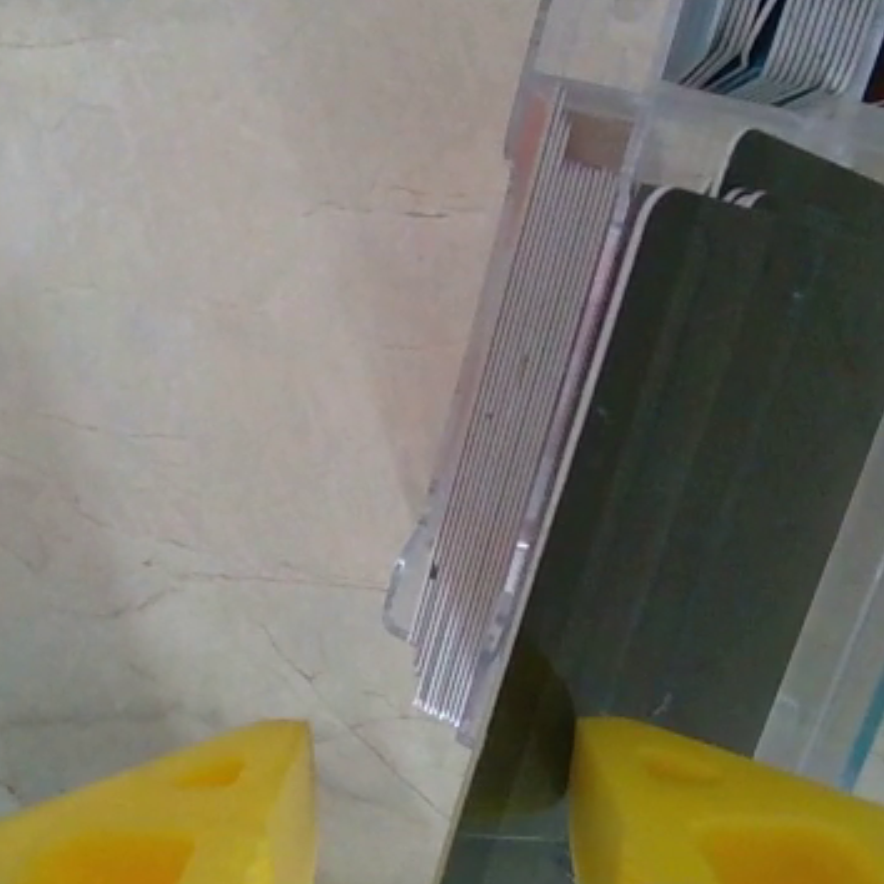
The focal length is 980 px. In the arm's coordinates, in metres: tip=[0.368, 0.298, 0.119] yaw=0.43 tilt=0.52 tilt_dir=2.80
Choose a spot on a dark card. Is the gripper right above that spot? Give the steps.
Dark card: at (735, 453)
Going straight down, the gripper lands at: (438, 770)
Offset right in the image ≈ 0.025 m
Offset up in the image ≈ 0.029 m
Image right, in the arm's axes = (cos(yaw), sin(yaw)) = (cos(0.43), sin(0.43)) = (0.909, 0.417)
Image up, in the arm's axes = (-sin(yaw), cos(yaw)) = (-0.417, 0.909)
Move = offset right * image right + offset up * image up = 0.025 * (0.909, 0.417) + 0.029 * (-0.417, 0.909) = (0.011, 0.037) m
Goal = tip + move = (0.368, 0.298) + (0.011, 0.037) = (0.379, 0.335) m
Length of the move = sqrt(0.011^2 + 0.037^2) = 0.039 m
Lined up (within 0.02 m)? 0.039 >= 0.02, so no
